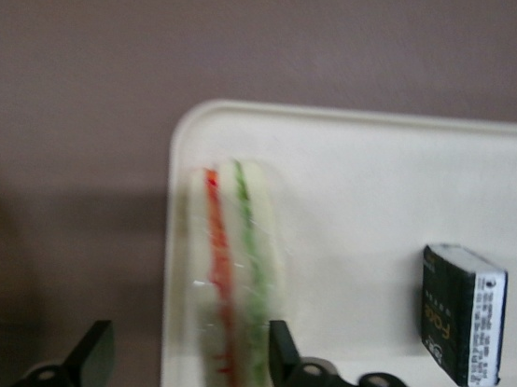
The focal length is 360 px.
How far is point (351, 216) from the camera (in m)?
0.254
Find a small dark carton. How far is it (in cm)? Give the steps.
Position in the image: (463, 315)
Edges: (460, 386), (466, 248)
Apparent size = √((466 − 460)² + (386 − 248)²) = 138 px
Actual size ≈ 8.7 cm
Depth = focal length × actual size ÷ apparent size = 360 × 8.7 ÷ 138 = 22.7 cm
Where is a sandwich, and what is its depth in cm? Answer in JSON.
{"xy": [232, 293], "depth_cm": 18.7}
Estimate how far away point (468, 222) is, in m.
0.251
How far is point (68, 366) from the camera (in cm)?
11.4
